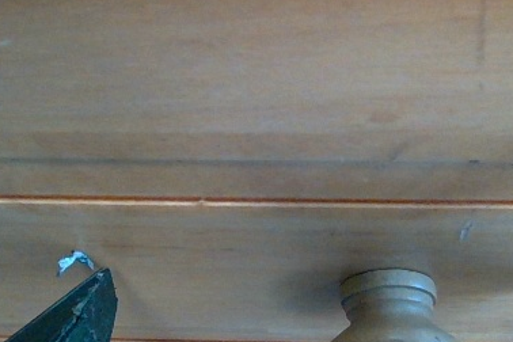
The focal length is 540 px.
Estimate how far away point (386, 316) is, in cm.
9.4
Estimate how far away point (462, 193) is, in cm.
7.8
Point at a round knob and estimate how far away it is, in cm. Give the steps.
Location: (392, 333)
Endpoints: (338, 334), (451, 334)
Size in pixels = 451 - 338 = 113 px
Actual size ≈ 2.0 cm
Depth = focal length × actual size / size in pixels = 540 × 2.0 / 113 = 9.6 cm
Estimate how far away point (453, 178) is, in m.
0.07
